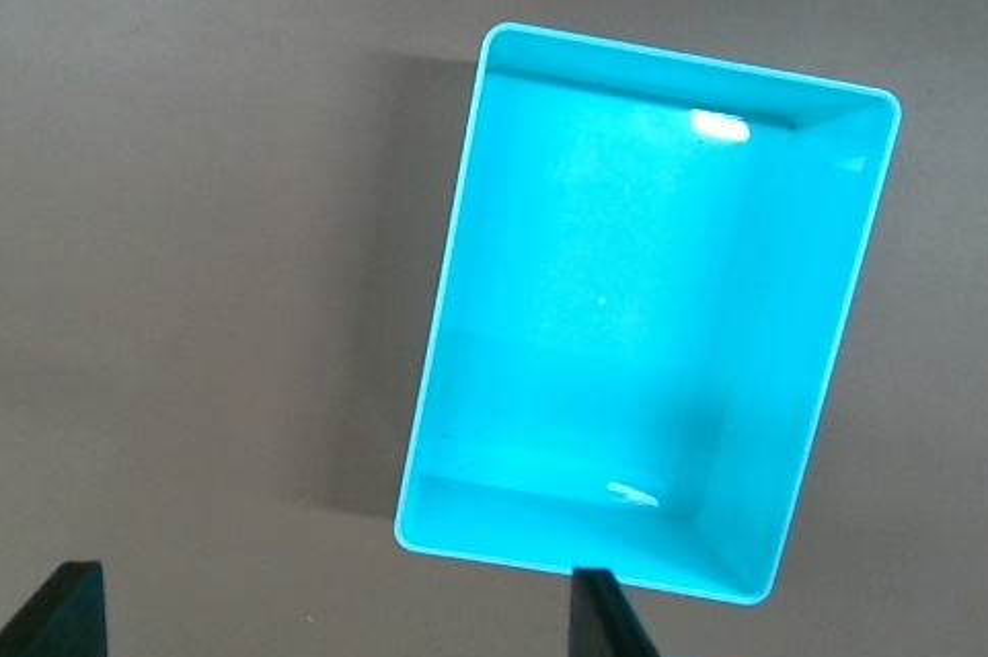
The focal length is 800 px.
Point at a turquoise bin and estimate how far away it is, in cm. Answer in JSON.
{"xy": [664, 210], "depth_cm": 55.8}
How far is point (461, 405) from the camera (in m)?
0.583
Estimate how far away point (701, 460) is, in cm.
58.5
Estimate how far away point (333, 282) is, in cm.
56.9
